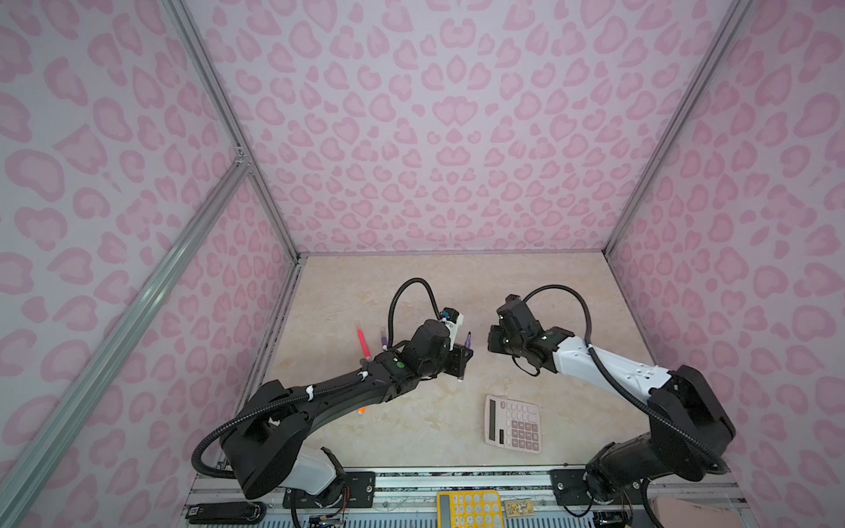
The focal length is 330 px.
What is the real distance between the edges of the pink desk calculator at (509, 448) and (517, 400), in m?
0.12
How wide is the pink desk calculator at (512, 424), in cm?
14.7
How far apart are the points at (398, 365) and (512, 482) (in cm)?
42.2
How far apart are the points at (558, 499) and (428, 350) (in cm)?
46.1
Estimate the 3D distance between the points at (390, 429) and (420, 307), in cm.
38.1
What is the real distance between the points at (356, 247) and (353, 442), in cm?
69.1
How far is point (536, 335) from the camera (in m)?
0.67
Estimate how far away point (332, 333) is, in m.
1.02
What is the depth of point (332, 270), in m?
1.19
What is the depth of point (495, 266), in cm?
119.8
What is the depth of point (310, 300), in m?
1.11
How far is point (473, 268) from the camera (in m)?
1.19
